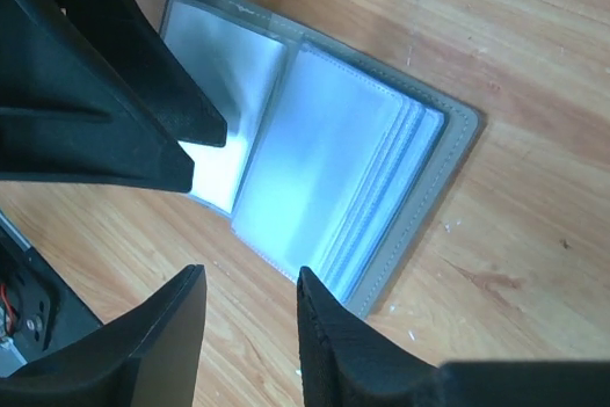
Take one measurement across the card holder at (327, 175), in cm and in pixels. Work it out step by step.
True size ≈ 9.8 cm
Edges: (234, 229), (333, 39)
Apparent size = √((333 - 234)² + (229 - 39)²) = 214 px
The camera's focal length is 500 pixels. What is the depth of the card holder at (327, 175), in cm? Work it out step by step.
Depth = focal length · true size / apparent size = 500 · 9.8 / 214 = 22.9 cm
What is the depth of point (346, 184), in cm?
20.6
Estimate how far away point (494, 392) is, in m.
0.032
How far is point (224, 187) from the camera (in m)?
0.257
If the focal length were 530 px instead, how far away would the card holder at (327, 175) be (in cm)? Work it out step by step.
Depth = focal length · true size / apparent size = 530 · 9.8 / 214 = 24.3 cm
